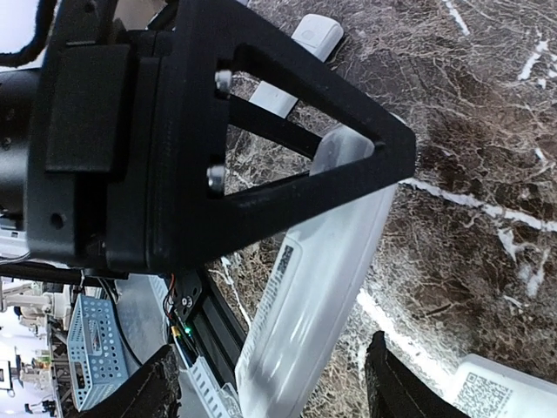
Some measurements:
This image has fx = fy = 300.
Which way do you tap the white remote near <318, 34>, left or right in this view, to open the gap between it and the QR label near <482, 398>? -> left
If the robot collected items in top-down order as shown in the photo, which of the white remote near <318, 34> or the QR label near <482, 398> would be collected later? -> the QR label
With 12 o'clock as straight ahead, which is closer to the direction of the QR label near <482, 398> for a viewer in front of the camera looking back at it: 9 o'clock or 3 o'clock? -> 9 o'clock
